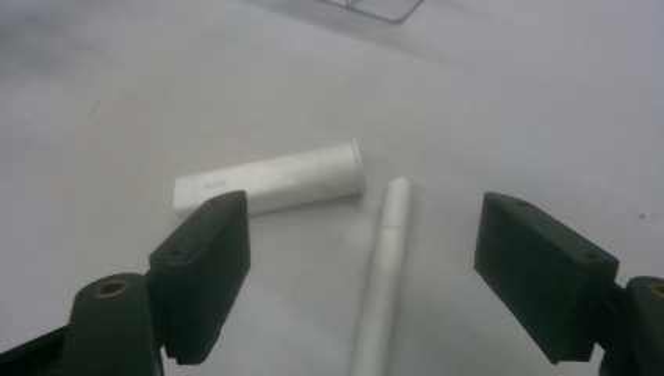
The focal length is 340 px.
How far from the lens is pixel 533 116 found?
18.7 cm

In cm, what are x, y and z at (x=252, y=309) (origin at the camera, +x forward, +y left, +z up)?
(14.9, 3.4, -5.3)

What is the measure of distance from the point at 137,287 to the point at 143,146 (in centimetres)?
16.5

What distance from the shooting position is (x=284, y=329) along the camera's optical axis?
0.143 metres

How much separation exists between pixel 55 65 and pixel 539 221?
1.059ft

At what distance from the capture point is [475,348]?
0.133m

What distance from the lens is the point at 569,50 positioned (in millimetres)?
211

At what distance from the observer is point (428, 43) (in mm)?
226

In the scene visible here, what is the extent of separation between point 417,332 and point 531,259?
7.5cm

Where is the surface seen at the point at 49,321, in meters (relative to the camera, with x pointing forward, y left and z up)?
(0.153, 0.127, -0.060)

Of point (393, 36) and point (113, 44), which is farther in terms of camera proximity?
point (113, 44)

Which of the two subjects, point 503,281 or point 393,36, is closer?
point 503,281

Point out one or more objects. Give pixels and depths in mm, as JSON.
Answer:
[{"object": "tube", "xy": [270, 182], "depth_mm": 153}, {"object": "pen", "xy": [384, 265], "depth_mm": 148}]

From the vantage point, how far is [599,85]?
7.65 inches

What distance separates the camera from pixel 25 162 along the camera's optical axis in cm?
20.5

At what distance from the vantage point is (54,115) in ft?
0.733

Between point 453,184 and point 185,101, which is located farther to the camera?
point 185,101
